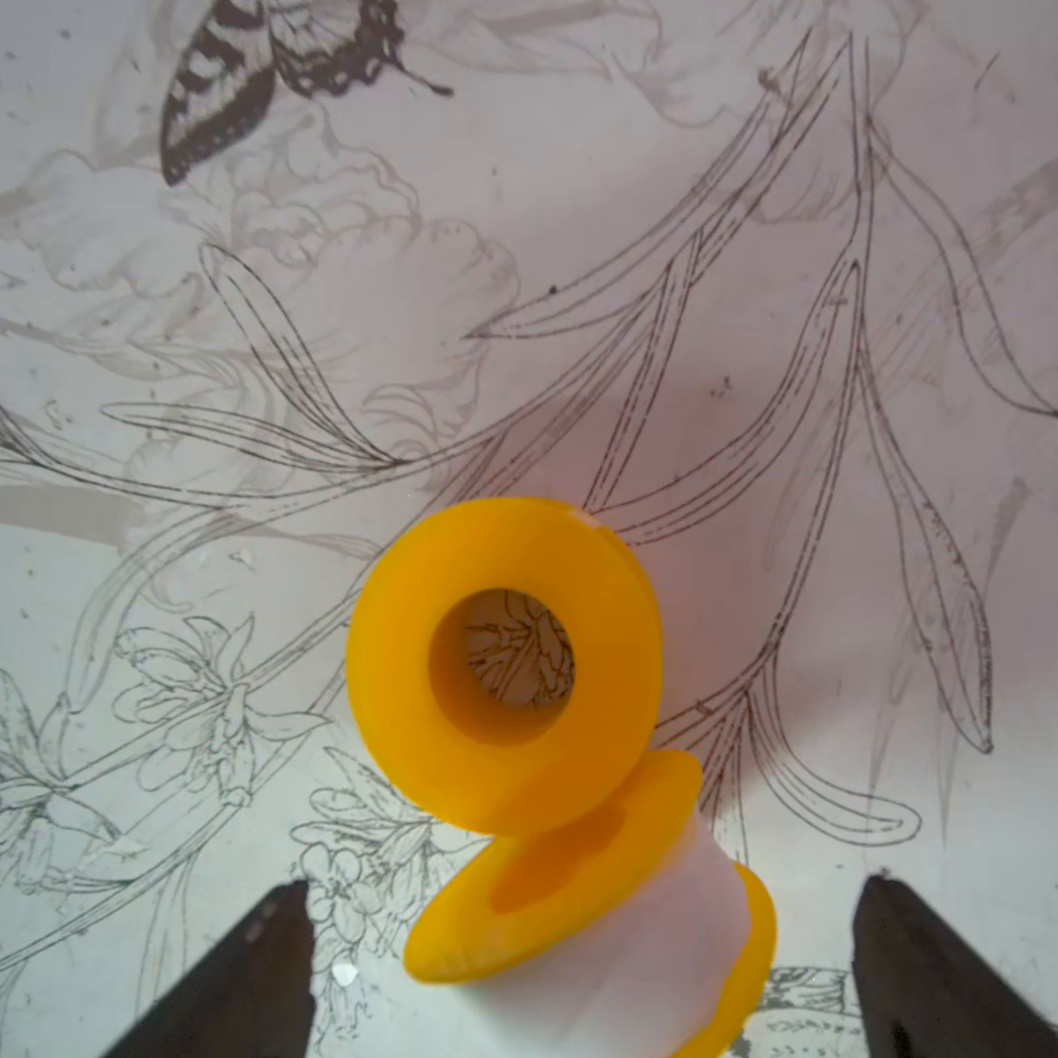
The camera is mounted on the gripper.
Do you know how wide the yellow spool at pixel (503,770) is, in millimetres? 58 mm
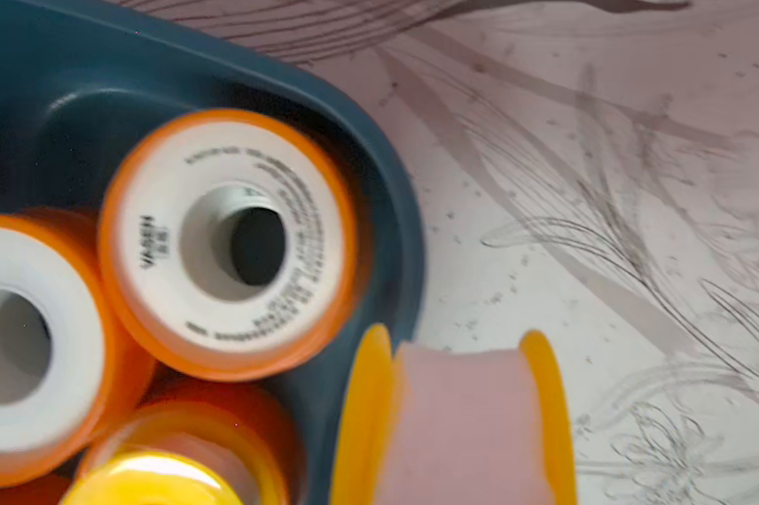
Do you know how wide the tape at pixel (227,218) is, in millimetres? 71 mm
